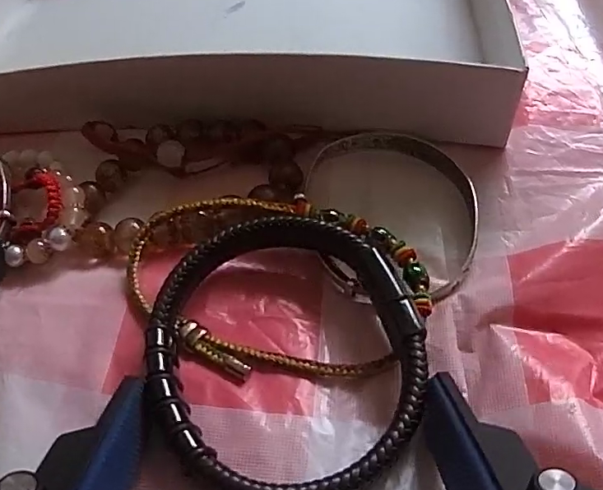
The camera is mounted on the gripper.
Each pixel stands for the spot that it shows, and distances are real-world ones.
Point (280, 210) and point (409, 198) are 4 cm apart.
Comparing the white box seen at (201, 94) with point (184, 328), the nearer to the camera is point (184, 328).
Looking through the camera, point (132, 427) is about 10 cm away.
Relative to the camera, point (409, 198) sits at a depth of 16 cm.
